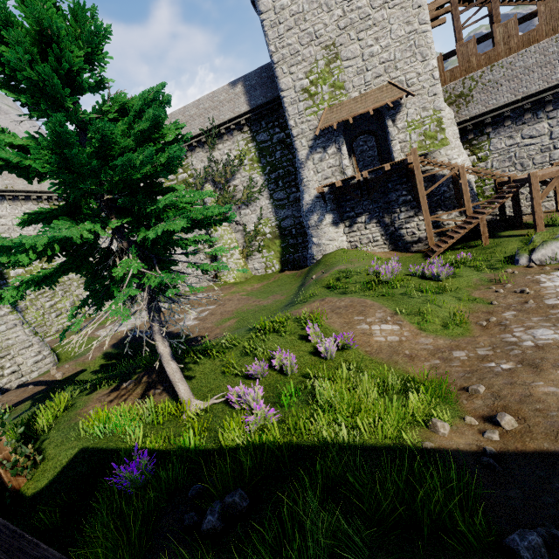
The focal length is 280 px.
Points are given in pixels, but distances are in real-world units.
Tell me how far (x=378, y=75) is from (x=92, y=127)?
64.2ft

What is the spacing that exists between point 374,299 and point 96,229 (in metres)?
9.54

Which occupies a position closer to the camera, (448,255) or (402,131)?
(448,255)

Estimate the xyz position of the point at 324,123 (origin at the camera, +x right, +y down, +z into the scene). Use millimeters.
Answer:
(3068, -10633, 19062)

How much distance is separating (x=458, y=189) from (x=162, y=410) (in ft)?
67.2

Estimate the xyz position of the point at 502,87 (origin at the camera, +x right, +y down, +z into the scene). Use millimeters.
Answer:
(14122, -12133, 17688)

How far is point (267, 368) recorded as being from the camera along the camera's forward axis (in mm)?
7977

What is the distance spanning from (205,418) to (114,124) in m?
7.12

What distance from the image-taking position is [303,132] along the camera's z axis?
66.1ft

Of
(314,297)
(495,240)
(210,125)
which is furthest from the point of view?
(210,125)

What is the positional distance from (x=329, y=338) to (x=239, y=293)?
48.6 feet

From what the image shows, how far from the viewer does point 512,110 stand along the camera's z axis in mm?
18125

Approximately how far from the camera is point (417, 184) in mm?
17375

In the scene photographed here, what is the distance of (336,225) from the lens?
2112cm

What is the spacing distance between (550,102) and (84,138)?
81.4 ft

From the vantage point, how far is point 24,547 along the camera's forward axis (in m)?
3.34

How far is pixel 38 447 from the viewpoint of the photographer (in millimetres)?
6445

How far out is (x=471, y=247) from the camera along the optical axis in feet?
53.9

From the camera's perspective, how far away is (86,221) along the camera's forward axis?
5625mm

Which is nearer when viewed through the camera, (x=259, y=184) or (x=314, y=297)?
(x=314, y=297)

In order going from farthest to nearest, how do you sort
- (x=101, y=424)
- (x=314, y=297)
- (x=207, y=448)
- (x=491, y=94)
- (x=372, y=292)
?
(x=491, y=94), (x=314, y=297), (x=372, y=292), (x=101, y=424), (x=207, y=448)

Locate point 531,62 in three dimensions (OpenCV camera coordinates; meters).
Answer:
(15.10, -13.01, 16.75)

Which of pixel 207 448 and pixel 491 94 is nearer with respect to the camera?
pixel 207 448
